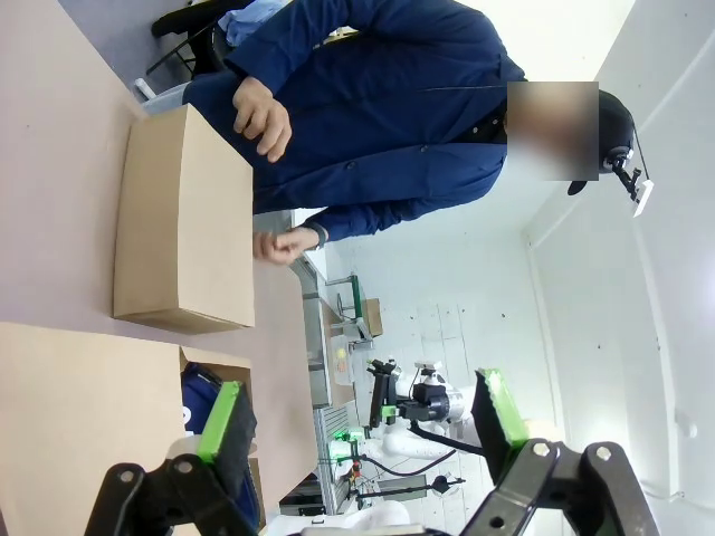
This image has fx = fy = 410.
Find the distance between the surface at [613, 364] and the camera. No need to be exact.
Approx. 248 cm.
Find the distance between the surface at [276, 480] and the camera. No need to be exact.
Approx. 75 cm.
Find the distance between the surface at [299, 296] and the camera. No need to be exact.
Approx. 122 cm.
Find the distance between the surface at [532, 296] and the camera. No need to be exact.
Approx. 373 cm.
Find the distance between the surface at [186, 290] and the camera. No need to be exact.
Approx. 37 cm.
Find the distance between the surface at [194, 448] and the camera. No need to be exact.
Approx. 9 cm.
